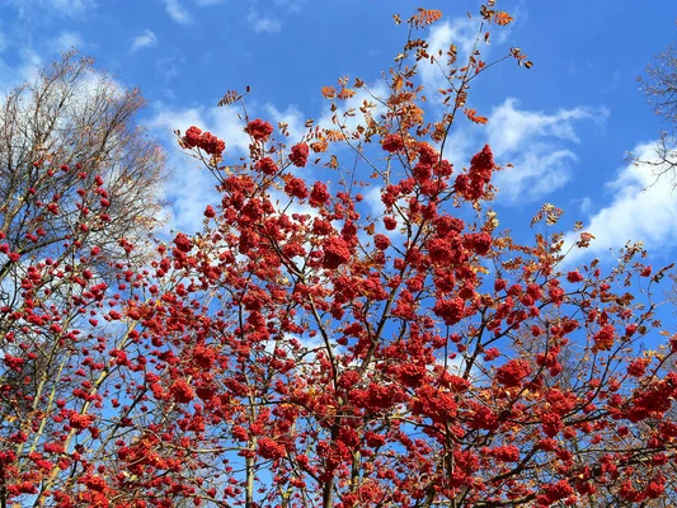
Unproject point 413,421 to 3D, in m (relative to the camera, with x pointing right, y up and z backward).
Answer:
(0.68, -1.50, -4.38)

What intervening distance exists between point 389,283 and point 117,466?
4119mm

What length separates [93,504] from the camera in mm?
4574

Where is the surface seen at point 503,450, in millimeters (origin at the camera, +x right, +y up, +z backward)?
(1376, -1634, -4049)

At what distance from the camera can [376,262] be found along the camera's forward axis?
507cm

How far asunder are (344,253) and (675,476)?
172 inches

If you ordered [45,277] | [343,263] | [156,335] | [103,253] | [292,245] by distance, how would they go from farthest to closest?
[103,253] → [45,277] → [156,335] → [292,245] → [343,263]

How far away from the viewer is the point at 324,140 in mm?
4837

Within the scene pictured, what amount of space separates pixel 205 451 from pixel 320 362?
2.09 m

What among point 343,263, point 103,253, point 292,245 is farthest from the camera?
point 103,253

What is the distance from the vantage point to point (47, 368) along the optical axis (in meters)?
7.57

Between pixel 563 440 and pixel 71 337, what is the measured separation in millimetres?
6529

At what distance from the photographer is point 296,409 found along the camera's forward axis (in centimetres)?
484

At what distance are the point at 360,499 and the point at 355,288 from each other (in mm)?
1878

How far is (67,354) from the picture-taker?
26.7 ft

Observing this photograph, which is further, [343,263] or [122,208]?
[122,208]

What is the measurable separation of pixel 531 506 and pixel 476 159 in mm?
3772

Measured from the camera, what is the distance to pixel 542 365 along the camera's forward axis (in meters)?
4.14

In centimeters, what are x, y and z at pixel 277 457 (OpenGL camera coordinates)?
(-54, -182, -435)

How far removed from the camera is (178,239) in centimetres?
487

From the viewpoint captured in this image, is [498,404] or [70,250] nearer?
[498,404]

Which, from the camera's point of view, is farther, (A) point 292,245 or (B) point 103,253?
(B) point 103,253

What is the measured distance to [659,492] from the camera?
4.20 m
